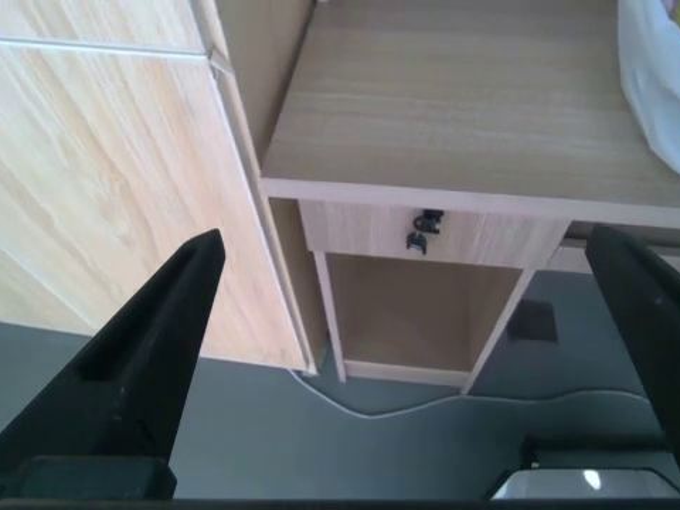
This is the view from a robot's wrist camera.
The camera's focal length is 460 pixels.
(1) Could you estimate how far the point at [380, 179] is from the camera? No need to be exact.
Solution: 46cm, roughly.
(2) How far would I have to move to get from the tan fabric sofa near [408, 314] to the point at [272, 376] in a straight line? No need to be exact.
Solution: I can't find the tan fabric sofa in this picture.
(3) From this vantage point, how far off is the black drawer key near [425, 227]? No need to be exact.
Solution: 49cm from the camera.
(4) What's the range from the camera to the point at [54, 424]? No need to be exact.
Solution: Depth: 8cm.
